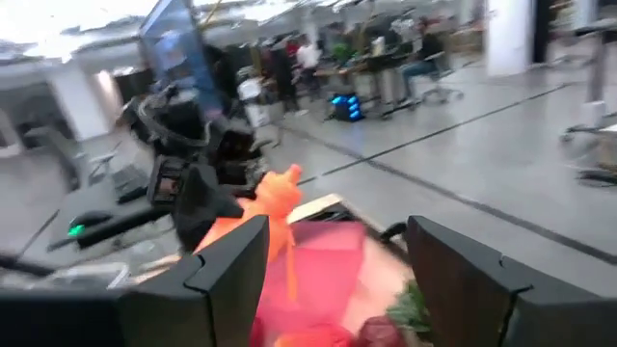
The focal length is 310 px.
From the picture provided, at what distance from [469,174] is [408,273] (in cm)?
241.9

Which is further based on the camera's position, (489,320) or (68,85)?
(68,85)

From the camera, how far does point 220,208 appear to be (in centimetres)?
33.6

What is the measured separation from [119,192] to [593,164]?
3.17 m

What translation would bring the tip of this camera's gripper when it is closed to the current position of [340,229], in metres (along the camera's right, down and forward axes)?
(0.062, 0.104, 0.600)

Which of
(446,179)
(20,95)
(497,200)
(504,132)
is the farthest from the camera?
(20,95)

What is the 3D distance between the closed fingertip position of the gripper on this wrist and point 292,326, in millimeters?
451

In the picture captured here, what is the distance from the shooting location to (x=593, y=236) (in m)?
1.75

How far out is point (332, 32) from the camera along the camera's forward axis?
5.31 m

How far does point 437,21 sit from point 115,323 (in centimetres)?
620.0

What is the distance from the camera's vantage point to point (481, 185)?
2495mm

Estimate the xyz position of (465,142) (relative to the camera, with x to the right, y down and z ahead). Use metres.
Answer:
(1.686, -0.358, 3.371)

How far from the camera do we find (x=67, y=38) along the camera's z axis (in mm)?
4133

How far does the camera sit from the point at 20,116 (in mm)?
4171

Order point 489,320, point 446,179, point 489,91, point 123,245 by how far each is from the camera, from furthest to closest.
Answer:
1. point 489,91
2. point 446,179
3. point 123,245
4. point 489,320

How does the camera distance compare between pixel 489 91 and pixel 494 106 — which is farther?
pixel 489 91

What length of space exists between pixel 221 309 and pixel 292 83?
582.3 centimetres

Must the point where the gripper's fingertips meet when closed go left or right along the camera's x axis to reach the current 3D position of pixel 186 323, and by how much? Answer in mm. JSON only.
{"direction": "left", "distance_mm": 30}

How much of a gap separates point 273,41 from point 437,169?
12.207 feet

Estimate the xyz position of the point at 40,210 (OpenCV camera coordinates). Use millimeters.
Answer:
(-2869, 378, 3334)

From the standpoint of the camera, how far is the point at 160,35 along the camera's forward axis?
1155mm

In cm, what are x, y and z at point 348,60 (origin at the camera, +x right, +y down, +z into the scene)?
(66.6, -193.2, 526.0)

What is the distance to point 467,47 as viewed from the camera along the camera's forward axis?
6066 millimetres

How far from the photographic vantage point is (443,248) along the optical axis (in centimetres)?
8.2

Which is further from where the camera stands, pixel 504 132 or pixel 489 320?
pixel 504 132

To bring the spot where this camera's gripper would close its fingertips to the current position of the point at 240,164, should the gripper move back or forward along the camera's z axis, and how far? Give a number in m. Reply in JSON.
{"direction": "forward", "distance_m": 0.319}

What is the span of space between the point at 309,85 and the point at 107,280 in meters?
5.45
